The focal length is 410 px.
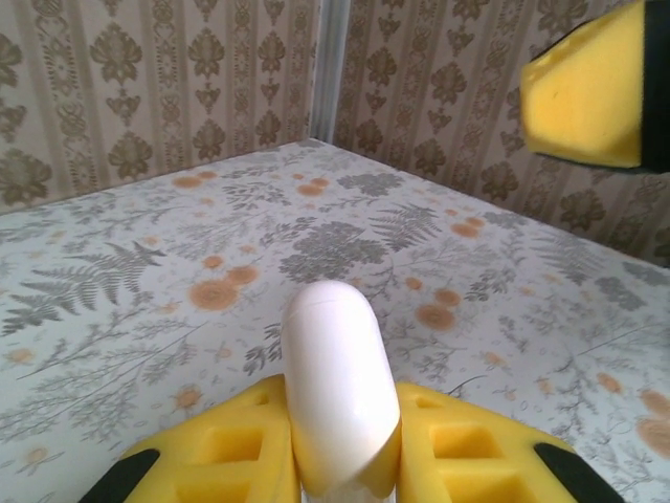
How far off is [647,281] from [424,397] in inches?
23.61

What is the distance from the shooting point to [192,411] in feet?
0.938

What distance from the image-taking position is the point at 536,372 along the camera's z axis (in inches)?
14.34

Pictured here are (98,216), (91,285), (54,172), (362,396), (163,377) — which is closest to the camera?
(362,396)

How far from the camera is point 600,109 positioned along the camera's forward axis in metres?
0.141

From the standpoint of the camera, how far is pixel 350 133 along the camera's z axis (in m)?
0.888

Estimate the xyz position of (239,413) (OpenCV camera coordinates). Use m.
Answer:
(-0.018, 0.029, 0.074)

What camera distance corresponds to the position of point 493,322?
0.418 metres

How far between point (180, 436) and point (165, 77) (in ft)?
2.095

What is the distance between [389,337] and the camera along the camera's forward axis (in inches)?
14.84

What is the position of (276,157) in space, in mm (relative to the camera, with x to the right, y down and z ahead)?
(-111, -170, 737)

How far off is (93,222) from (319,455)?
0.500 meters

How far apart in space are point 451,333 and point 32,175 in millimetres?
532

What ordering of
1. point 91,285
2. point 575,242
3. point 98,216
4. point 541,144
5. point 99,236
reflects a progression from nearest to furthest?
point 541,144
point 91,285
point 99,236
point 98,216
point 575,242

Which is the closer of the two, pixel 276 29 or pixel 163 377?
pixel 163 377

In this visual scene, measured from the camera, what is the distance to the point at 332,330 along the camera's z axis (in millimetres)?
77

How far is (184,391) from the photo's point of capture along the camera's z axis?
0.299m

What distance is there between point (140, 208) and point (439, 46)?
557 millimetres

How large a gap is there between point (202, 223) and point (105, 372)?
0.783 ft

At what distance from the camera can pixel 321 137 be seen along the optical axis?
2.965 ft

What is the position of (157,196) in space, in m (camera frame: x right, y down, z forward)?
(-0.244, -0.075, 0.548)

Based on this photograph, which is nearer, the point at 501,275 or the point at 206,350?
the point at 206,350

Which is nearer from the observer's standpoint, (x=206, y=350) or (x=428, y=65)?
(x=206, y=350)
